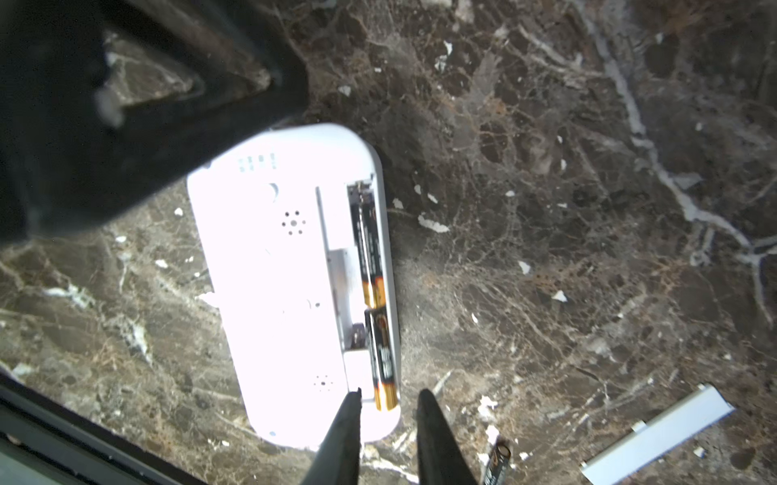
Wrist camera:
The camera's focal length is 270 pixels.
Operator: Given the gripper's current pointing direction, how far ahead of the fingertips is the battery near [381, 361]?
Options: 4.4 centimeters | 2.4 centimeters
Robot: 2.4 centimeters
